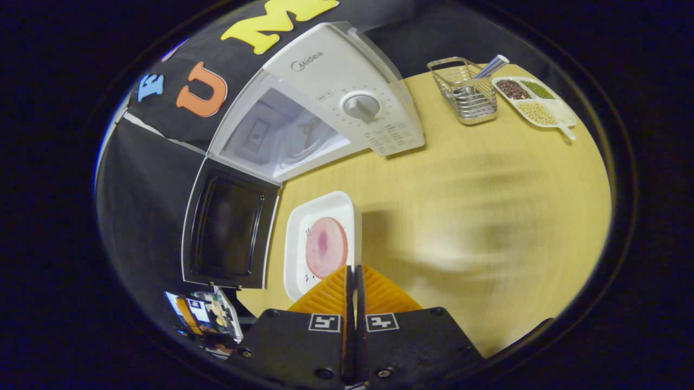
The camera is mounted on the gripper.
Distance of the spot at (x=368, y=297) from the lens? 93 mm
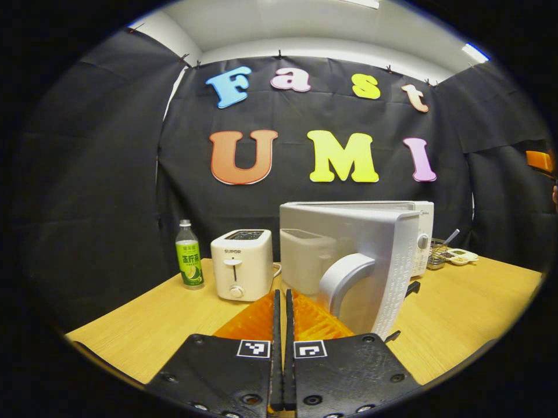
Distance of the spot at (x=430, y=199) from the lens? 816 mm
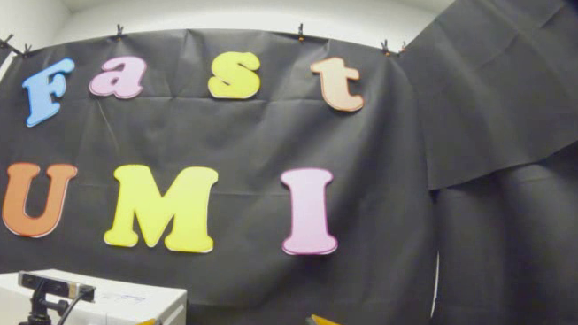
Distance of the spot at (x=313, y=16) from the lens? 1510 mm
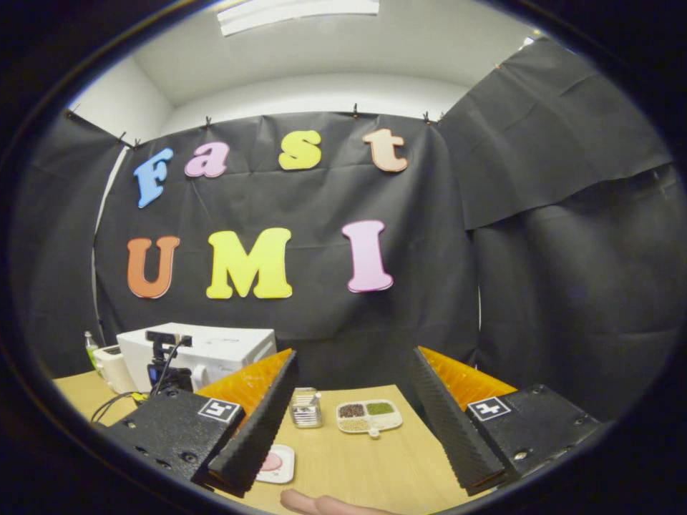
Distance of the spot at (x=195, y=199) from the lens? 856 mm
